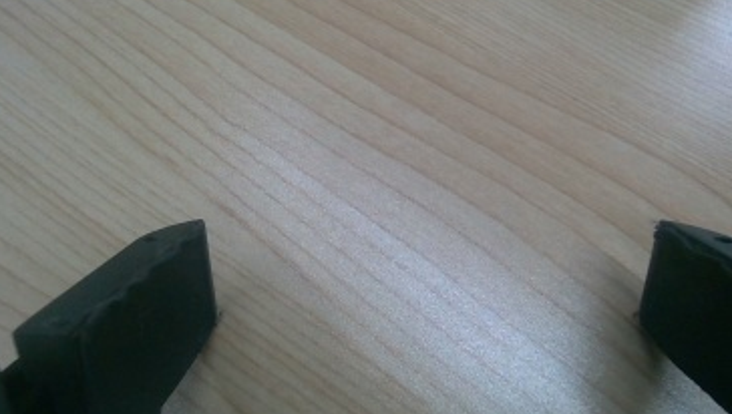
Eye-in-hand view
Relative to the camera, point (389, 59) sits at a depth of 5.1 in.
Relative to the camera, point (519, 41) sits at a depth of 5.2 in.
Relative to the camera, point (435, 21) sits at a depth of 5.4 in.
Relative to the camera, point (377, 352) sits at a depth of 3.6 in.
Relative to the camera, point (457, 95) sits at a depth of 4.8 in.
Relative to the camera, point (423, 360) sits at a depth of 3.6 in.
